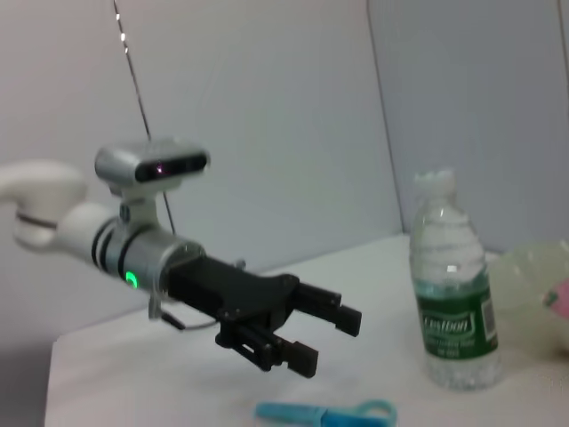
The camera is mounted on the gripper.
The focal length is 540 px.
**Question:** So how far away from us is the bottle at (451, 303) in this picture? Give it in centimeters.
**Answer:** That's 41.7 centimeters.

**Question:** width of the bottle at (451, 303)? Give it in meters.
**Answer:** 0.057 meters or so.

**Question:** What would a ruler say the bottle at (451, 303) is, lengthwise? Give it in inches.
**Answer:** Looks like 6.9 inches.

